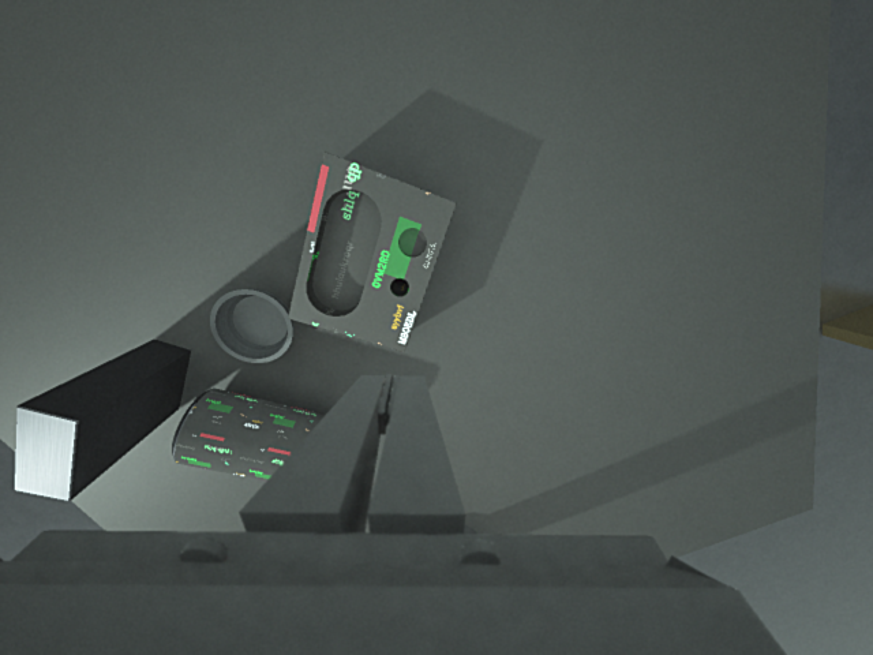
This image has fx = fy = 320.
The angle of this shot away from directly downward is 20°.
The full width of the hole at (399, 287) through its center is 0.015 metres.
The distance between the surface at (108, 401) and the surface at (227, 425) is 0.075 metres.
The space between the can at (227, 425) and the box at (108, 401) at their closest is 0.028 metres.
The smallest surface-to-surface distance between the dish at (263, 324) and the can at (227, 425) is 0.035 metres.
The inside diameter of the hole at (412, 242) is 0.021 metres.
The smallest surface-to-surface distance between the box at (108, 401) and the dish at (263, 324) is 0.041 metres.
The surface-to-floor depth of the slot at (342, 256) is 0.017 metres.
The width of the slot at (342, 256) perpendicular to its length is 0.042 metres.
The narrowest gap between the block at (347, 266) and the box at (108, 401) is 0.116 metres.
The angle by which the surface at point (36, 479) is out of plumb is 90°.
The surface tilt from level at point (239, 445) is 26°.
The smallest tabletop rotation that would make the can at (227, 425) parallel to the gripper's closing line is 18°.
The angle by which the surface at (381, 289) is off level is 0°.
